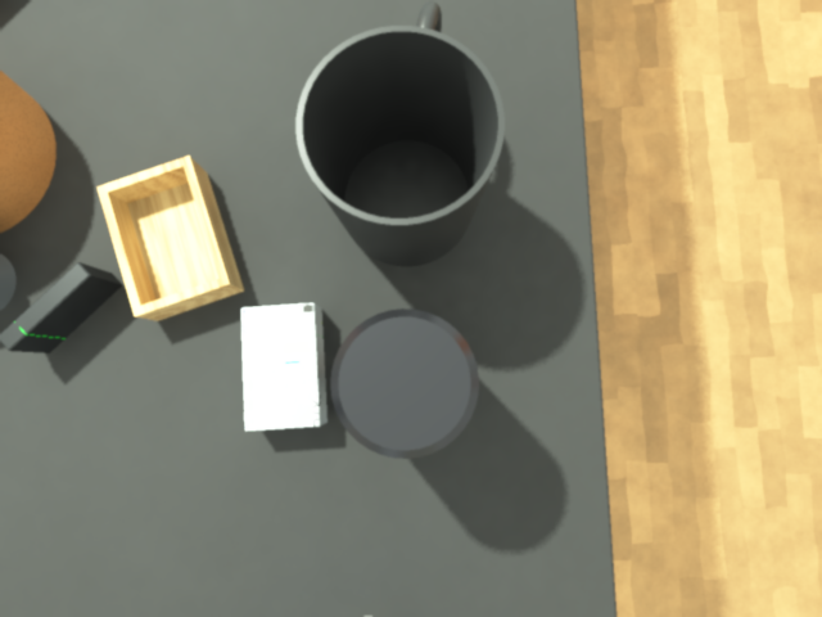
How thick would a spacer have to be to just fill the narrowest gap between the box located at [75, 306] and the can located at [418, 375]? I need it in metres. About 0.169 metres
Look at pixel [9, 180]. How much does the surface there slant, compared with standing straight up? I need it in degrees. About 5 deg
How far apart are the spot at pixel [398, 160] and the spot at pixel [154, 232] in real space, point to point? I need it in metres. About 0.171 metres
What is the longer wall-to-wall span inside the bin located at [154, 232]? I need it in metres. About 0.077 metres
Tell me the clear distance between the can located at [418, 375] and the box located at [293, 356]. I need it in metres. About 0.022 metres
